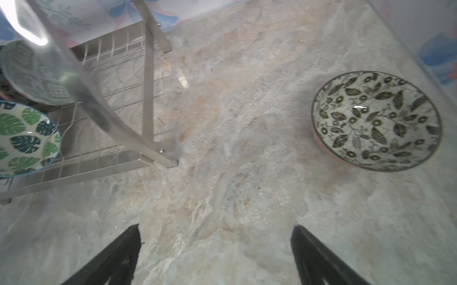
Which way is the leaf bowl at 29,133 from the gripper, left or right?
left
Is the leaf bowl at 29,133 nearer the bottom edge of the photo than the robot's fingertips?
no
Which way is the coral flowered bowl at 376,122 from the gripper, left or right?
right
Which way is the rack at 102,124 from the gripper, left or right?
left
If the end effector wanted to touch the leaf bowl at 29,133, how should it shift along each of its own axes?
left by 36.3 cm, down by 3.7 cm and forward by 23.0 cm
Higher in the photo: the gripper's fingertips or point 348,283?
the gripper's fingertips
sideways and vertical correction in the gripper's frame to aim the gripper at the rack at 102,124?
left by 10.7 cm and up by 3.3 cm
